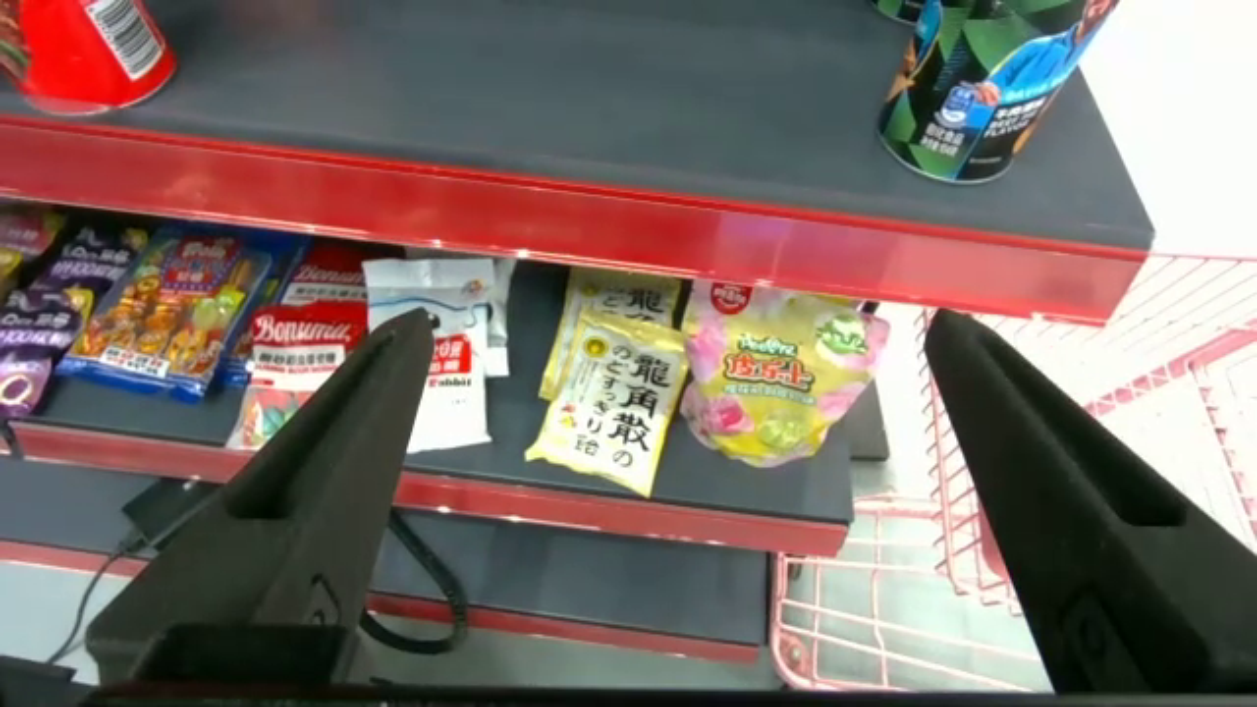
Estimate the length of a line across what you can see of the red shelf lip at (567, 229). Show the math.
Actual size: about 3.6 cm
Opposite edges: (564, 260), (573, 185)
Size in pixels = sqrt((573 - 564)^2 + (260 - 185)^2) = 76 px
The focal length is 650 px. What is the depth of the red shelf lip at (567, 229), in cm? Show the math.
Distance = focal length * actual size / size in pixels = 650 * 3.6 / 76 = 30.8 cm
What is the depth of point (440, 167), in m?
0.30
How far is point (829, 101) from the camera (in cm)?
33.6
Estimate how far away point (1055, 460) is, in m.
0.09
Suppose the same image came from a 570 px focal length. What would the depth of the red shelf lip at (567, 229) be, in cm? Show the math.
Distance = focal length * actual size / size in pixels = 570 * 3.6 / 76 = 27.0 cm
